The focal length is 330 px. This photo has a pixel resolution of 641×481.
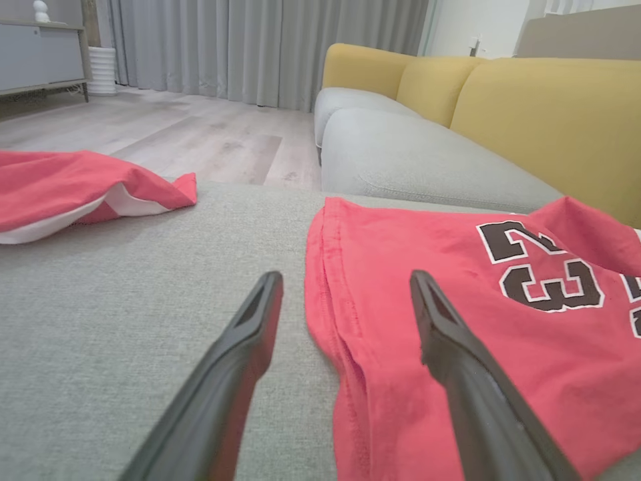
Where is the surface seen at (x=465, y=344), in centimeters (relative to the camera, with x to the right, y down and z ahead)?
(3.4, 2.5, 7.4)

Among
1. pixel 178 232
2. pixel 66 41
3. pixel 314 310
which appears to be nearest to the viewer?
pixel 314 310

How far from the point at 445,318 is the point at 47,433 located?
18.4 cm

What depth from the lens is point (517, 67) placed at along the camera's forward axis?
116.0cm

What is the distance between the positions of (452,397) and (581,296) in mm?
237

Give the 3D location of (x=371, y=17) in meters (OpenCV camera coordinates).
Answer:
(0.510, -2.218, 3.253)

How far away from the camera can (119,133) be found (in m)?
1.94

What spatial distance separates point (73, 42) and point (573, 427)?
316.0 cm

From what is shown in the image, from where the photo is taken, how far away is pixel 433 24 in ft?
9.75

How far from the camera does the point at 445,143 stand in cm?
97.2

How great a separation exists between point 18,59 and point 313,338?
8.484ft

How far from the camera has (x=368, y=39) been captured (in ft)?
10.95

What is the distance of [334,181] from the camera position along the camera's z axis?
2.833ft

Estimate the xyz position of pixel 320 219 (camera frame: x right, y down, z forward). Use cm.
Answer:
(0.1, -2.2, 35.0)

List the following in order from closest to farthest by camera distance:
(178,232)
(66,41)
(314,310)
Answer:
1. (314,310)
2. (178,232)
3. (66,41)

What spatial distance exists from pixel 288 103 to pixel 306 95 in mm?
209

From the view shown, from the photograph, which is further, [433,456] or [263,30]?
[263,30]

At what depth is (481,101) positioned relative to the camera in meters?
1.35

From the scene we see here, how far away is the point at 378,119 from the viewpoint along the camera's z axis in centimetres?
122.2

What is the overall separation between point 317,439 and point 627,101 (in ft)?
3.19

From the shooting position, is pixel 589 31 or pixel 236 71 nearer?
pixel 589 31

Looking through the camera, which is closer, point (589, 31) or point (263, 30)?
point (589, 31)

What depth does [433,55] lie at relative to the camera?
290.5cm
